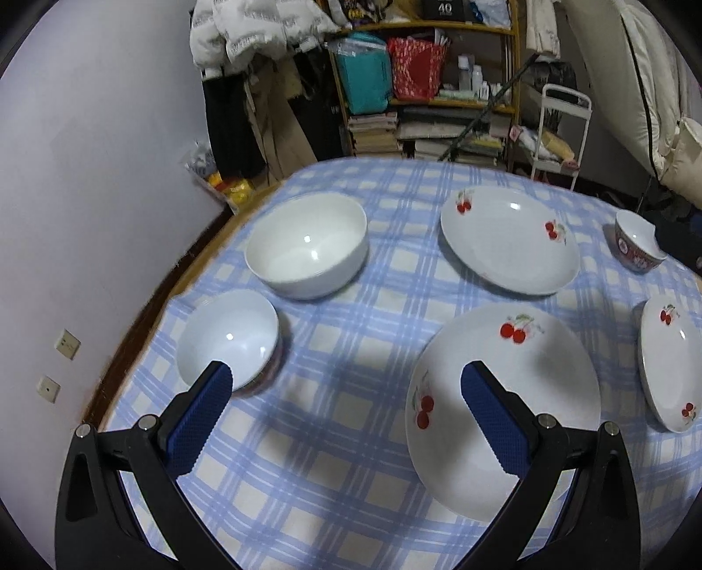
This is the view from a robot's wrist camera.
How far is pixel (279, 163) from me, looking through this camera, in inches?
Close to 41.1 in.

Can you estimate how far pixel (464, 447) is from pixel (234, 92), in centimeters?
About 109.8 cm.

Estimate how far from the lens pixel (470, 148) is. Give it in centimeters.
Approximately 90.3 cm.

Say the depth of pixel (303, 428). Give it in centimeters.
I'd say 20.6 cm.

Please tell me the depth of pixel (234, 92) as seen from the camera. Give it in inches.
Pixel (234, 92) sits about 28.4 in away.

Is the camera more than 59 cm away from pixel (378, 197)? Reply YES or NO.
NO

